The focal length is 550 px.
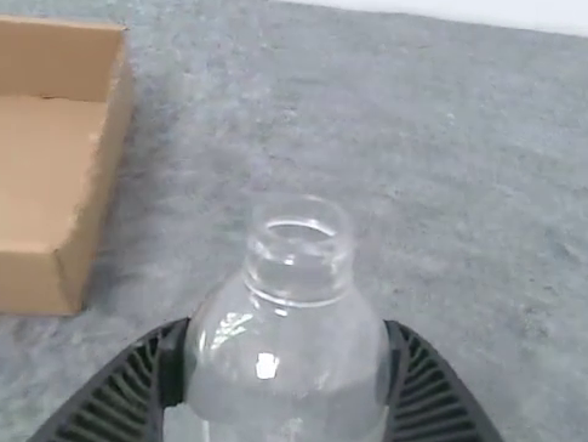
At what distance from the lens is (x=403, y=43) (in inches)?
15.51

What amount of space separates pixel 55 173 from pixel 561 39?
365 mm

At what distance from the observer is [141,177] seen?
29.7 centimetres

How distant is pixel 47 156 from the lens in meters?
0.305

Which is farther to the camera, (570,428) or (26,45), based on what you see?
(26,45)

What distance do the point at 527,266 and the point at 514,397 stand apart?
7.3 cm

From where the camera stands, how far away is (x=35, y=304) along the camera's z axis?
238 mm

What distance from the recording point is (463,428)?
0.093 meters

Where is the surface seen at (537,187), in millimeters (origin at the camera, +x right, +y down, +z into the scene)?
(140, -19, 322)

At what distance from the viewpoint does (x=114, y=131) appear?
0.280m

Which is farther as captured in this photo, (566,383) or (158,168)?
(158,168)

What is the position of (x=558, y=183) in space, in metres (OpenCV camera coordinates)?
(0.153, -0.021, 0.325)

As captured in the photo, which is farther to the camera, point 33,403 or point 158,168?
point 158,168

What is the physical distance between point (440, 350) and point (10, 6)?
0.371 m

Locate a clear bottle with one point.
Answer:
(296, 266)

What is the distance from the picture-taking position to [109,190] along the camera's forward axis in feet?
0.923

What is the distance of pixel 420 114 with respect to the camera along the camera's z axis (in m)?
0.350

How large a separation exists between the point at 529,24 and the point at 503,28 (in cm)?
2.5
